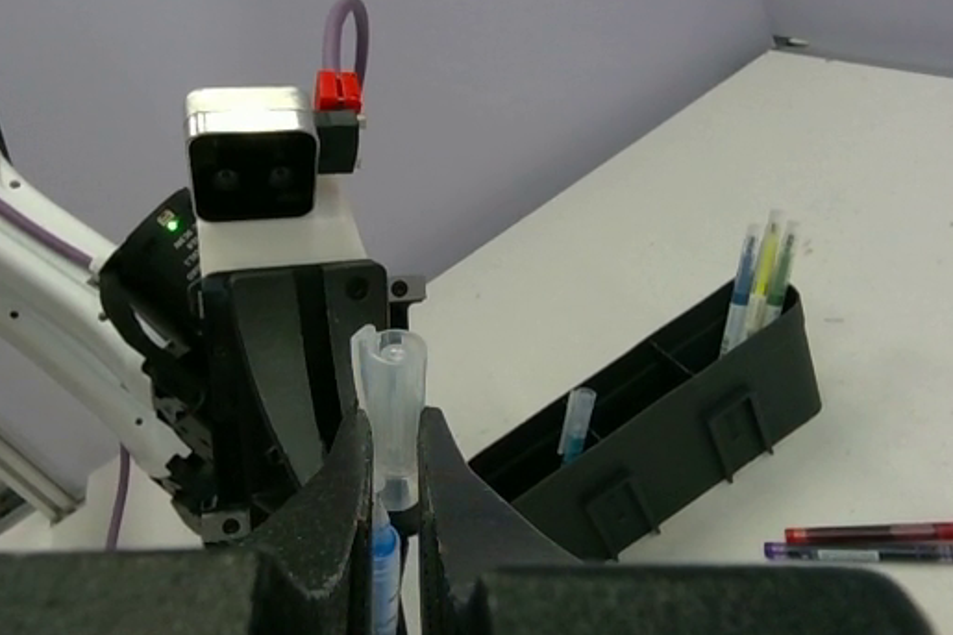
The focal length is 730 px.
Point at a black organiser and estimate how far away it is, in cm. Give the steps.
Location: (687, 415)
Edge pixels: (620, 358), (708, 487)
Span in pixels = sqrt((708 - 620)**2 + (487 - 358)**2) = 156 px
Real span ~ 10.1 cm
Depth = focal length * real span / span in pixels = 730 * 10.1 / 156 = 47.3 cm
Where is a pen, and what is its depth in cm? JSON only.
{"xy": [737, 313], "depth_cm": 46.5}
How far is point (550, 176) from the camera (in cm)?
88.9
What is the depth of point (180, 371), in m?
0.351
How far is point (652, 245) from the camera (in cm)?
69.9
